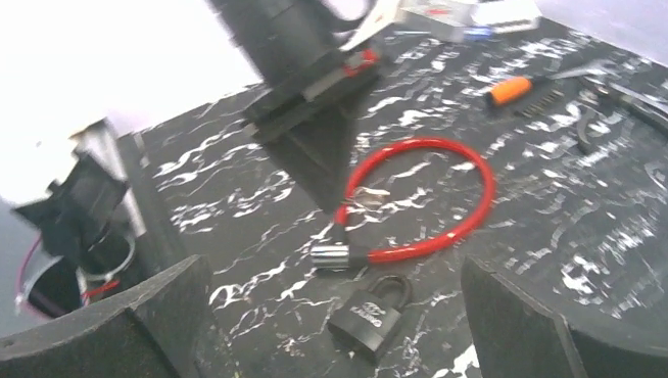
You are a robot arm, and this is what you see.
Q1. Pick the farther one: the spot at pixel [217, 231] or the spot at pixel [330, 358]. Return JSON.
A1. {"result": "spot at pixel [217, 231]"}

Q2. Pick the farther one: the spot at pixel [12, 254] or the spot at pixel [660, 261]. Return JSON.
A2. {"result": "spot at pixel [12, 254]"}

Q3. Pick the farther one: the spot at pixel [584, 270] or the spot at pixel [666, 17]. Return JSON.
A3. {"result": "spot at pixel [666, 17]"}

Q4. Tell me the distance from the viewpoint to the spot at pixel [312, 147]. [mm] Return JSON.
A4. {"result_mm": 299}

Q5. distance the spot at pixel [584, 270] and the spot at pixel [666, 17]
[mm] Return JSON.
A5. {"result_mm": 425}

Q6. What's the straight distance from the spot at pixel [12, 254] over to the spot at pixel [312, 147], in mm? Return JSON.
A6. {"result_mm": 495}

